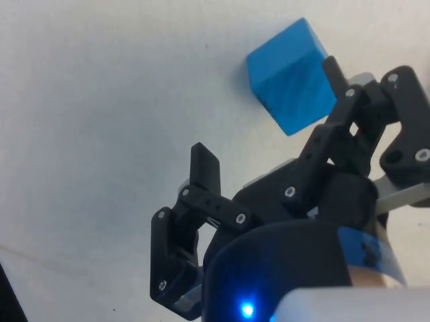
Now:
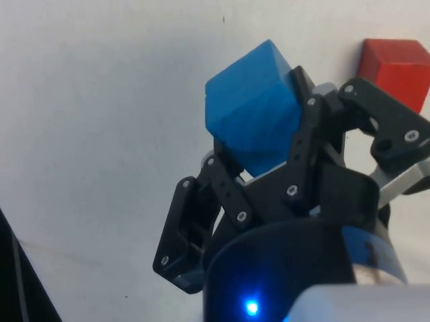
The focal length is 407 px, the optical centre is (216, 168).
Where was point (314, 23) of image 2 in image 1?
out of view
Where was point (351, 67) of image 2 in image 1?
out of view
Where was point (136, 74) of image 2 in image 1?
[171, 39]
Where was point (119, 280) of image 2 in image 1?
[109, 290]
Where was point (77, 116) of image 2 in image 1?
[84, 88]
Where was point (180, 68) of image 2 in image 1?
[232, 36]
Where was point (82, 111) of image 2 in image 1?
[91, 81]
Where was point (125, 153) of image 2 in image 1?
[139, 142]
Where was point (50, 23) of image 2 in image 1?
out of view
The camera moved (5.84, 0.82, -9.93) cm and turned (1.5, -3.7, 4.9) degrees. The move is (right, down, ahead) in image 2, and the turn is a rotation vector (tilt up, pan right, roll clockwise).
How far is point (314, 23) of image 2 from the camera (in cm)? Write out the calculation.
In image 1: out of view, so can't triangulate
Estimated depth ≈ 36.9 cm
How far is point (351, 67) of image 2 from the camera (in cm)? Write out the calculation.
In image 1: out of view, so can't triangulate
Estimated depth ≈ 39.5 cm
